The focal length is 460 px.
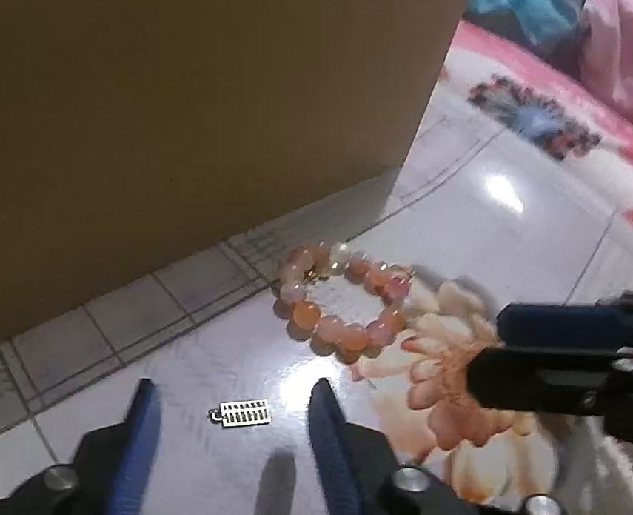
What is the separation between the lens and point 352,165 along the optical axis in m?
0.22

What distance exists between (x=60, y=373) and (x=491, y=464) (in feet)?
0.50

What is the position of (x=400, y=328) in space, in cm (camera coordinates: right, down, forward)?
(3.4, 2.8, 17.9)

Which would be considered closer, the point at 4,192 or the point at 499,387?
the point at 4,192

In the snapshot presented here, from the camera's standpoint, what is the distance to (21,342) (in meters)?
0.13

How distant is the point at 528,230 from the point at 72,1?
25.0cm

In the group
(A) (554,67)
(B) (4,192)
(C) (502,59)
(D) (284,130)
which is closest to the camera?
(B) (4,192)

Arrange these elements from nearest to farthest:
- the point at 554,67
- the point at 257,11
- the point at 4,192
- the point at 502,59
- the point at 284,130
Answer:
the point at 4,192
the point at 257,11
the point at 284,130
the point at 502,59
the point at 554,67

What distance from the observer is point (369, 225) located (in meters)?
0.22

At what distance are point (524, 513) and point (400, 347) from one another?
10.4 centimetres

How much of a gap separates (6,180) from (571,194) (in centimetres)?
30.6

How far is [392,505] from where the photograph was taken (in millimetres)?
74

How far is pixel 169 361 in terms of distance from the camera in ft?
0.46

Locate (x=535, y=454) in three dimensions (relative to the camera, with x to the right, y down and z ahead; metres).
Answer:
(0.089, 0.073, 0.152)

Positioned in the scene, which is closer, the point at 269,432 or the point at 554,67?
the point at 269,432

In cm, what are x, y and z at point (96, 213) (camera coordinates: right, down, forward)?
(-6.5, -1.4, 12.4)

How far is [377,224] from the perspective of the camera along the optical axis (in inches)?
8.77

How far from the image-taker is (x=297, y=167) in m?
0.19

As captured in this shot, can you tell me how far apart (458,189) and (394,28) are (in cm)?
12.0

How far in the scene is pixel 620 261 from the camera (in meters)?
0.24

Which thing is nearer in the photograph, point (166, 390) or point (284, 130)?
point (166, 390)

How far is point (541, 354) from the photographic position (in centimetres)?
12.0

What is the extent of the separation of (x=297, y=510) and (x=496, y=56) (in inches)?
20.16
